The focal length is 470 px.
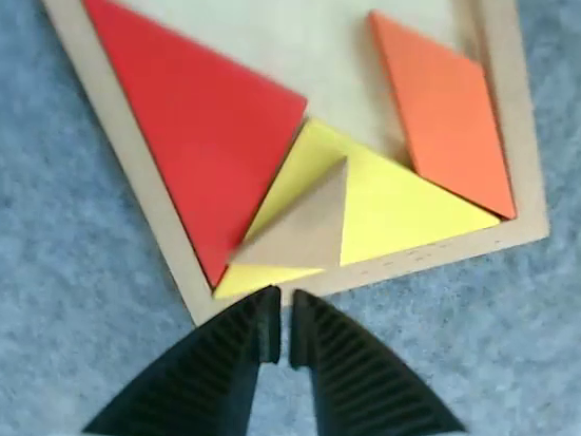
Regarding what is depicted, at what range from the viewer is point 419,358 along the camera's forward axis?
6.89 inches

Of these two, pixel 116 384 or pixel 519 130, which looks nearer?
pixel 519 130

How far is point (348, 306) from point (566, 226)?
78 mm

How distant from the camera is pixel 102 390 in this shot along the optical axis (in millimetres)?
185

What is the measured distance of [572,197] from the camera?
151 millimetres

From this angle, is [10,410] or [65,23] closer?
[65,23]

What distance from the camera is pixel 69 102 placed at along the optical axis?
14.8cm

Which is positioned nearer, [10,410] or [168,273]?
[168,273]

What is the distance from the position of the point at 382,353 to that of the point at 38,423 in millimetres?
159

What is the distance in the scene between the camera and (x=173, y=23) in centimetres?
13.5

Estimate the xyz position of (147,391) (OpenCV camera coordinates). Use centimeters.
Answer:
(-2.6, 3.1, 8.8)

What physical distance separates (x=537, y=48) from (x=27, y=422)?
0.736 feet

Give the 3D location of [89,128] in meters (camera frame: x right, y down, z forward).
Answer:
(-0.062, -0.028, 0.150)

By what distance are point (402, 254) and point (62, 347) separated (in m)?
0.127

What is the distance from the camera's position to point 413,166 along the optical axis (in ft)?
0.480

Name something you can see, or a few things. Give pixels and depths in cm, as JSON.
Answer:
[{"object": "tan triangle", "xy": [306, 227], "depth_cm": 14.8}, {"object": "yellow triangle", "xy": [406, 206], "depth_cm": 14.4}, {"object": "tray", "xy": [127, 137], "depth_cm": 14.2}]

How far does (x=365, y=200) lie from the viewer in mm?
144

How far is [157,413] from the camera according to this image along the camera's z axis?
84 millimetres
